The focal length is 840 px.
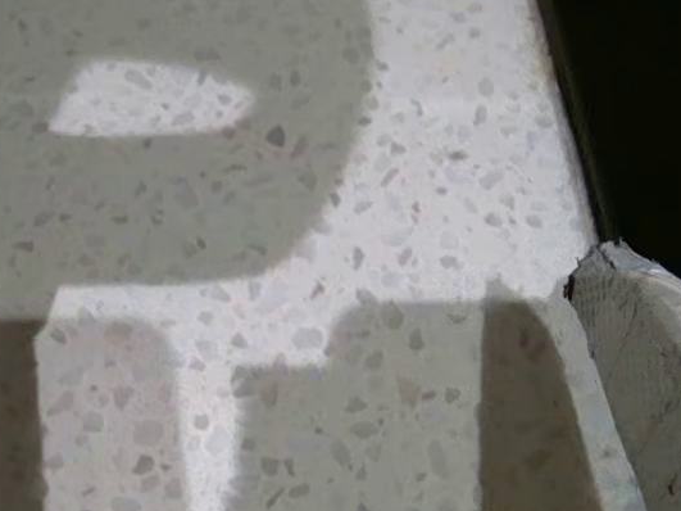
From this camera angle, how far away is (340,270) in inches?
5.72

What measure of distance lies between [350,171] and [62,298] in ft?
0.186

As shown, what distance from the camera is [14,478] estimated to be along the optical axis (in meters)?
0.122

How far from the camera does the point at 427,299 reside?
5.68 inches

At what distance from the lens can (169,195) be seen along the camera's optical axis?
0.149 meters

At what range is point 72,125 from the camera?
154mm

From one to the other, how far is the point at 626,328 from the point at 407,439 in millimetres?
37

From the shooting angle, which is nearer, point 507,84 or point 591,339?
point 591,339

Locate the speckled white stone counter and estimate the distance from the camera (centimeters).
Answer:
[198,231], 14.6 centimeters

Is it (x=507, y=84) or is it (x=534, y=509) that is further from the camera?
(x=507, y=84)

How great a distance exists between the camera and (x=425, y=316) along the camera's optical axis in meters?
0.143

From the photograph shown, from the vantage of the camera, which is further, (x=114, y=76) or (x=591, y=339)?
(x=114, y=76)

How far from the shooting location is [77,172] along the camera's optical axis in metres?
0.149

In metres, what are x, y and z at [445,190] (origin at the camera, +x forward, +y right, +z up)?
(0.155, 0.018, 0.011)

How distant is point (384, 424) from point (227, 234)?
4.2 centimetres

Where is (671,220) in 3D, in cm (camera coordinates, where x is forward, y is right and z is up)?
(15.3, 5.5, 0.5)

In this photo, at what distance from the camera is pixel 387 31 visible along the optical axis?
0.173m

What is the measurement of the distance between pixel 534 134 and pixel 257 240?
0.055m
